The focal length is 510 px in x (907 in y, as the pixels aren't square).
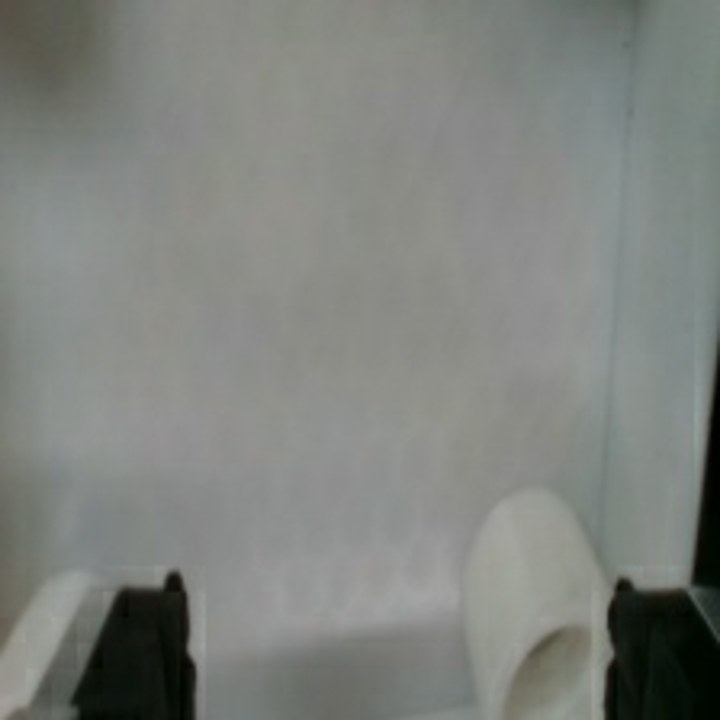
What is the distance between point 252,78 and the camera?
0.11 m

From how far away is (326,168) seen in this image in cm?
11.2

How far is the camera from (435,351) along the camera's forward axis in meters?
0.12

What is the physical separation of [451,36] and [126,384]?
0.281ft

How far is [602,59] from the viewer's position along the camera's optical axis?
11.1 cm

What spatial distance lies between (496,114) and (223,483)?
81 millimetres

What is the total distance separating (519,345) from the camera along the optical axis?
12.2 cm

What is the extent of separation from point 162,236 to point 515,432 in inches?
3.44

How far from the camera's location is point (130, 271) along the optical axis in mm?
114

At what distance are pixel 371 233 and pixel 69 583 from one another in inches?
3.45

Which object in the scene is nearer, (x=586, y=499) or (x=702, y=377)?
(x=702, y=377)

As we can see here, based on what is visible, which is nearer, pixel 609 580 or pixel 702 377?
pixel 702 377

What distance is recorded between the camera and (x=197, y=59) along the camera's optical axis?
107 millimetres

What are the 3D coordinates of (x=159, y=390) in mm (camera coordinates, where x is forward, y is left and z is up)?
(120, 48, -5)

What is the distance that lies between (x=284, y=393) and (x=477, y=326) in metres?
0.05

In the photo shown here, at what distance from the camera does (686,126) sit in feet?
0.33

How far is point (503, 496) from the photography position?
130 millimetres

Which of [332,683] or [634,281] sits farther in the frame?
[332,683]

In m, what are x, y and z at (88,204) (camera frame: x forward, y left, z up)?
(0.111, 0.060, 0.018)

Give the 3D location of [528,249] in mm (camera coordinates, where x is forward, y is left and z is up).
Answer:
(118, -38, 14)

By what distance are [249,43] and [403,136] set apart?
0.03 m
